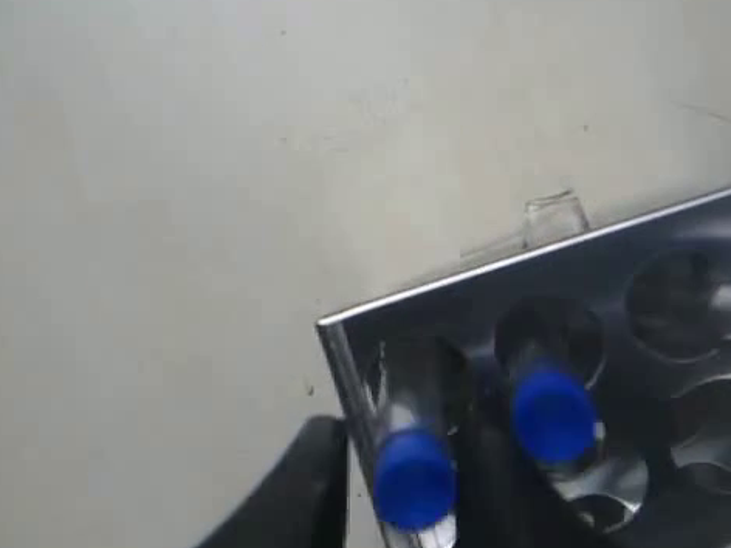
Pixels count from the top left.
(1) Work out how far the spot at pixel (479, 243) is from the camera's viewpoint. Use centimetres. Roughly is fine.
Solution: 23
